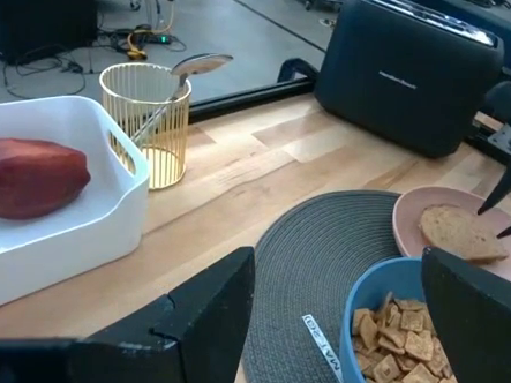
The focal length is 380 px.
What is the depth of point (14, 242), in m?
0.296
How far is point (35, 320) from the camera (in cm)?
26.1
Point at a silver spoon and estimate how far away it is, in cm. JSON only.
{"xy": [201, 62], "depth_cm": 29.6}
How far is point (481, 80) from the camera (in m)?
0.495
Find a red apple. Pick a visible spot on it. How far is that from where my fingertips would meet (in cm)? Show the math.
Where the fingertips would meet: at (340, 263), depth ≈ 11.0 cm
Red apple: at (31, 174), depth ≈ 28.7 cm
Forward = object depth − fingertip depth = 28.7 − 11.0 = 17.7 cm
Right of the fingertips ≈ -22.2 cm
Down from the fingertips ≈ -3.7 cm
Distance = √(forward² + right² + down²) = √(17.7² + (-22.2)² + (-3.7)²) = 28.6 cm
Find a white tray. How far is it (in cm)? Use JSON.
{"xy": [0, 257], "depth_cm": 23.4}
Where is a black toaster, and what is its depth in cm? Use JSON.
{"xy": [411, 68], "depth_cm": 51.6}
